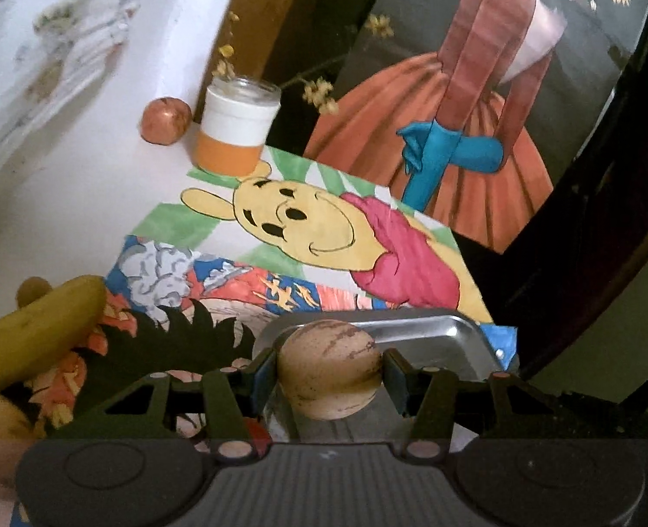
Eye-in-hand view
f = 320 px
Pixel 263,385 and pixel 397,452: which one is nearer to the camera?
A) pixel 263,385
B) pixel 397,452
Answer:
B
distance camera pixel 63,331
A) 71 mm
B) 128 mm
C) 39 mm
D) 230 mm
Answer:
B
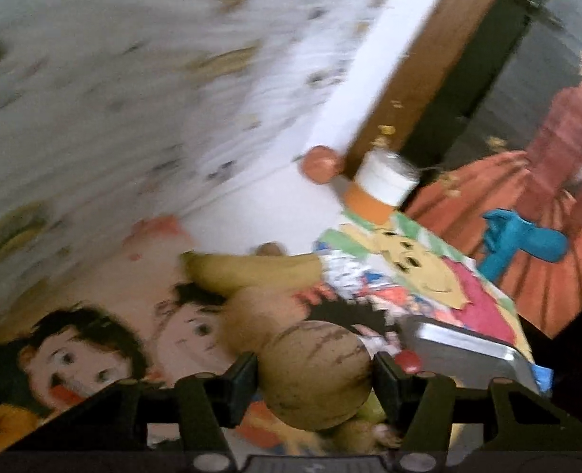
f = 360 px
Pixel 46,252 and pixel 441,405: which one is nearer to the camera?
A) pixel 46,252
B) pixel 441,405
Answer:
B
distance camera pixel 265,92
A) 140 mm
B) 292 mm
C) 609 mm
Answer:
B
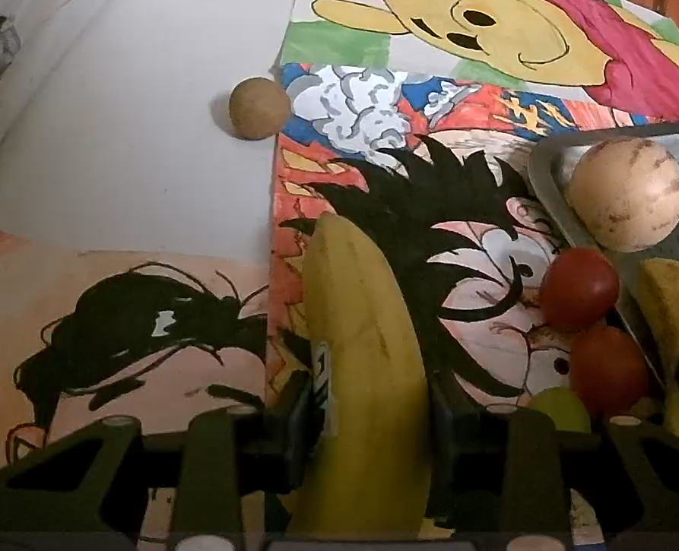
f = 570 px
Pixel 83,197 and pixel 569,26: which one is nearer to the camera?
A) pixel 569,26
B) pixel 83,197
Answer:
B
distance camera pixel 422,432
A) 80 mm
B) 131 mm
Answer:
B
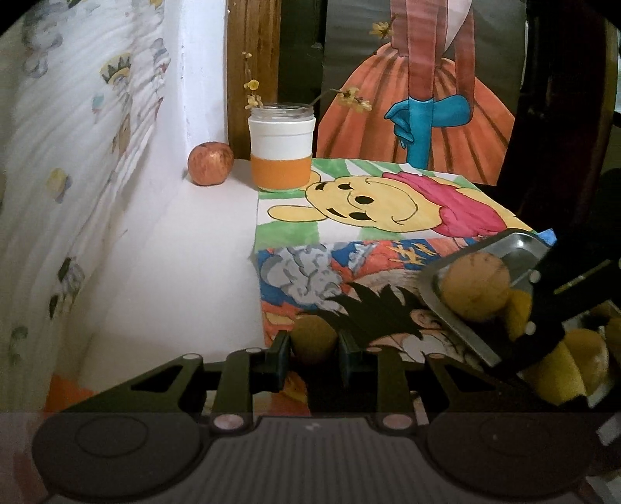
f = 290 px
Pixel 250,52 and pixel 416,106: which one is nearer to the camera?
A) pixel 250,52
B) pixel 416,106
Answer:
A
distance camera pixel 477,376
A) 166 mm
B) 76 mm
C) 362 mm
Answer:
B
